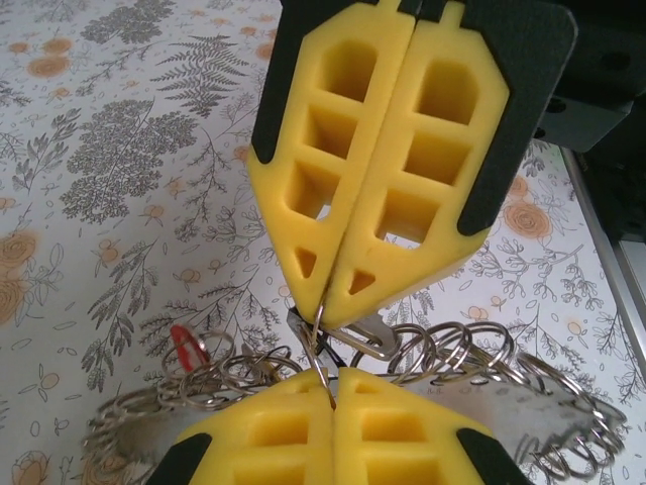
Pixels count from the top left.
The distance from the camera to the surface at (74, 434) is 0.214 metres.
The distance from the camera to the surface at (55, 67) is 0.412 metres.
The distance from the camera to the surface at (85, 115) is 0.370 metres.
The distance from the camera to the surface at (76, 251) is 0.282 metres.
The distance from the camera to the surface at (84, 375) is 0.232 metres.
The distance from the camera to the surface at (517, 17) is 0.065 metres.
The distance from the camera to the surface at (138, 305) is 0.261 metres.
